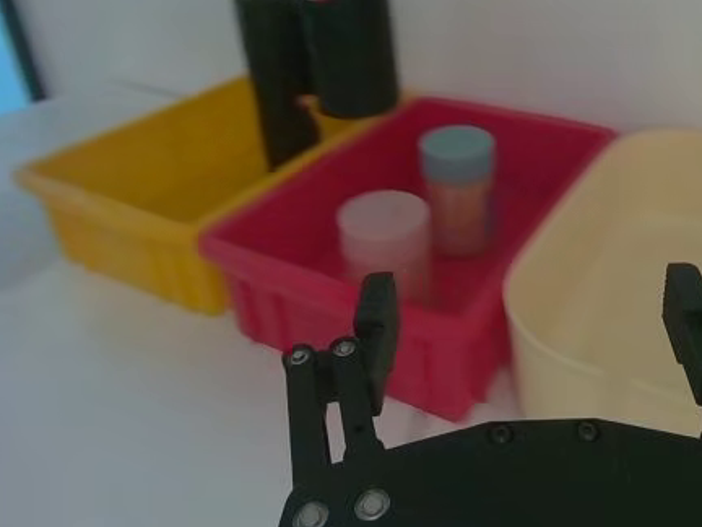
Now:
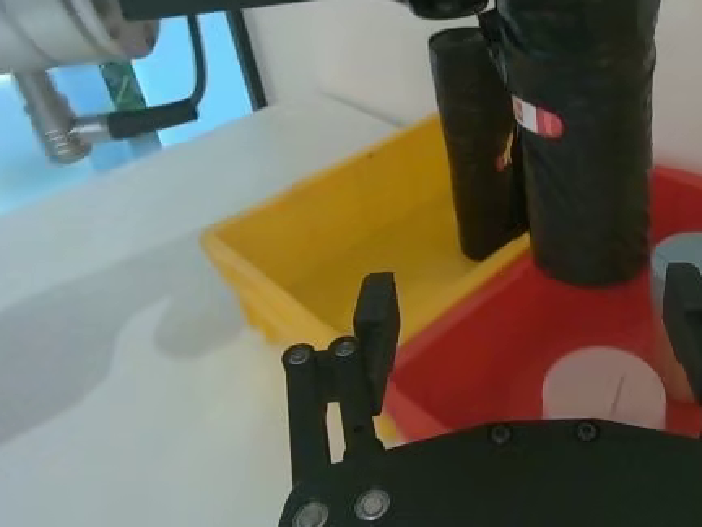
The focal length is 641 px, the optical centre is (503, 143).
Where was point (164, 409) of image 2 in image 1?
out of view
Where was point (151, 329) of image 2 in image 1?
out of view
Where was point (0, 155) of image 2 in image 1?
out of view
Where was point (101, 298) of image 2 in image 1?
out of view
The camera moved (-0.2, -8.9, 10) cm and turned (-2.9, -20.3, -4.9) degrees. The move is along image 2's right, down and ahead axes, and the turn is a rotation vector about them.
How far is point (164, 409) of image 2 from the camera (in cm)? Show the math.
Match in image 1: out of view, so can't triangulate
Estimated depth ≈ 37.9 cm
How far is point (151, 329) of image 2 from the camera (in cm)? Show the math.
Match in image 1: out of view, so can't triangulate
Estimated depth ≈ 43.2 cm
